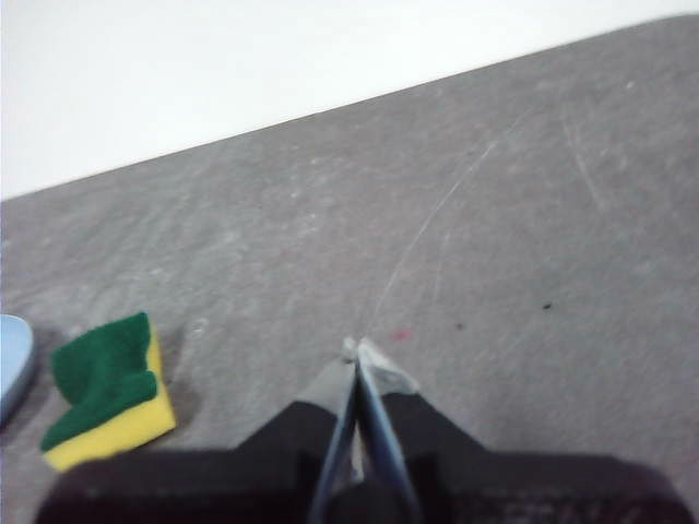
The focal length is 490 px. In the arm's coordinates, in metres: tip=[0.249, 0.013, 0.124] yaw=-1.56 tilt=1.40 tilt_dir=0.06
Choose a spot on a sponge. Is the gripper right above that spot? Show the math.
Sponge: at (107, 386)
Going straight down, the gripper lands: below the image
Gap right in the image ≈ -0.171 m
Gap up in the image ≈ 0.107 m
Image right, in the arm's axes = (cos(yaw), sin(yaw)) = (cos(-1.56), sin(-1.56)) = (0.011, -1.000)
Image up, in the arm's axes = (-sin(yaw), cos(yaw)) = (1.000, 0.011)
Move = gap right × image right + gap up × image up = -0.171 × (0.011, -1.000) + 0.107 × (1.000, 0.011) = (0.105, 0.172) m
Goal = tip + move = (0.249, 0.013) + (0.105, 0.172) = (0.354, 0.185) m
Length of the move = √(0.105² + 0.172²) = 0.202 m
Lined up (within 0.02 m)? 0.202 ≥ 0.02, so no
